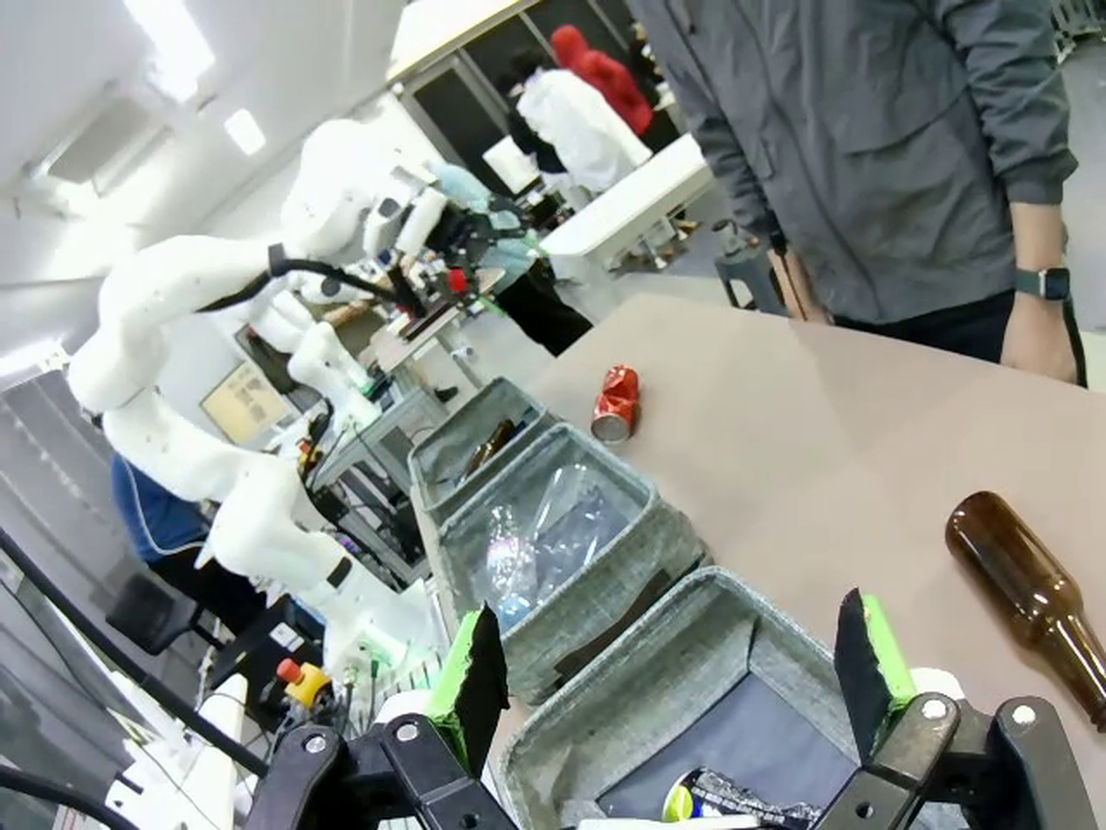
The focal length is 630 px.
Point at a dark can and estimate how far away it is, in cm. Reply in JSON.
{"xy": [724, 803], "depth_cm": 31.9}
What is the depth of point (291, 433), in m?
2.95
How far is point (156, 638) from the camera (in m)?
2.69
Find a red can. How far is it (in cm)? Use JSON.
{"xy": [616, 402], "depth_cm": 81.3}
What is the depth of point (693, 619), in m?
0.44
